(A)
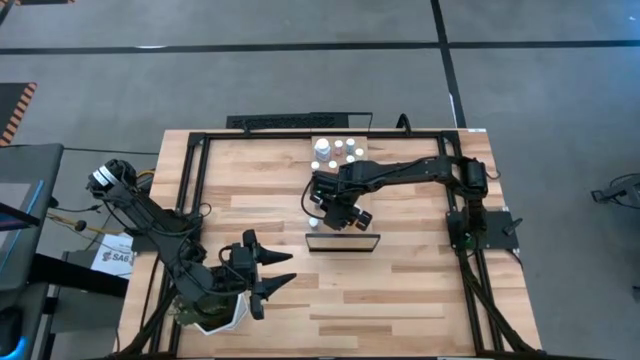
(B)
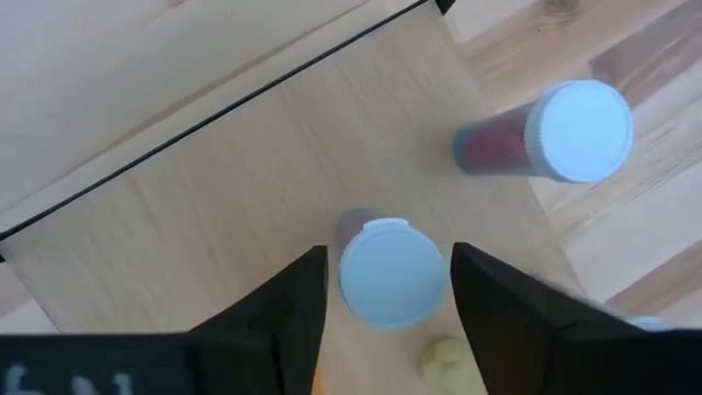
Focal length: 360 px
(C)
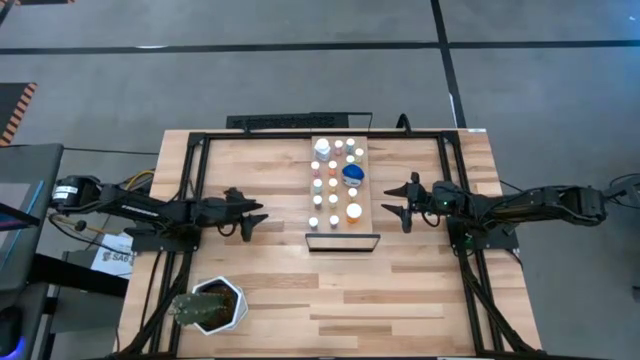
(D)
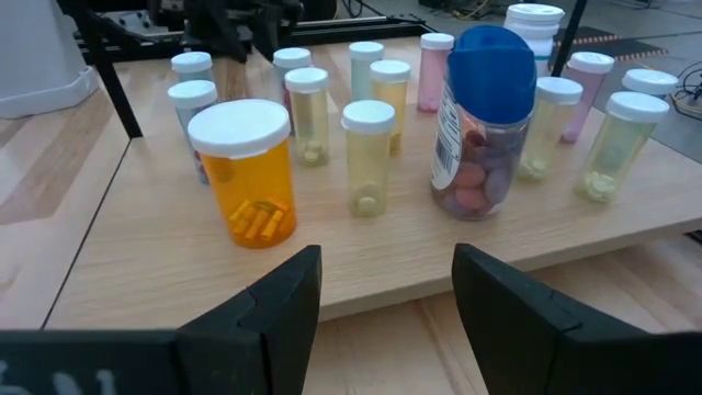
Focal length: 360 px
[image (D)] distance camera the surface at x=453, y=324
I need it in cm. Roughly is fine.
21 centimetres
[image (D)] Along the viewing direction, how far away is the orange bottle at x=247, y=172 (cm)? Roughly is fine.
16 centimetres
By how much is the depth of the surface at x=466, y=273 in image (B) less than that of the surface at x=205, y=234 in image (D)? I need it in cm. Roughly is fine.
11 centimetres
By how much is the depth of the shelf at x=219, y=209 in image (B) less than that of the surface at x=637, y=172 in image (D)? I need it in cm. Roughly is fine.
10 centimetres
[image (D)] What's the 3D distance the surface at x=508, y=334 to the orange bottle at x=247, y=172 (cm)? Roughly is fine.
13 centimetres
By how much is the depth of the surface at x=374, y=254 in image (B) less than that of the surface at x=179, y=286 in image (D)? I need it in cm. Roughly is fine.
8 centimetres
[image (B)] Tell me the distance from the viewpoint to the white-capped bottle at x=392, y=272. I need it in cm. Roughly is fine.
9 centimetres
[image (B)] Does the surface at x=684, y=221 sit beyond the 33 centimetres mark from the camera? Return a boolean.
False
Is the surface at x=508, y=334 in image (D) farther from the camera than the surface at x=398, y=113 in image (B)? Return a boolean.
False
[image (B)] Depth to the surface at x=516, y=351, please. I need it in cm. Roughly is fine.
7 centimetres
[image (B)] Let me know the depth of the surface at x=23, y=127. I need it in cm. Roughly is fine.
17 centimetres
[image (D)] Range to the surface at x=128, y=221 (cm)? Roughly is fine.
21 centimetres
